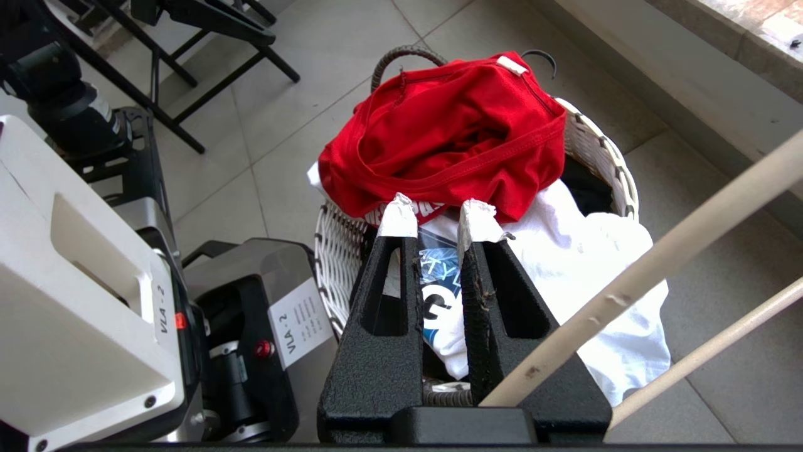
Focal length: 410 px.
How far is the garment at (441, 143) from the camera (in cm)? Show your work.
Real span ≈ 14.8 cm
Edge pixels: (440, 66), (442, 208)
Span in the image = sqrt((442 - 440)^2 + (208 - 66)^2) = 142 px
Depth = focal length * real span / span in the image = 410 * 14.8 / 142 = 42.7 cm
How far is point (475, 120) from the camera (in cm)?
37.9
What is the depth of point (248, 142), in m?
1.29
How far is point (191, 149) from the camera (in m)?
1.44
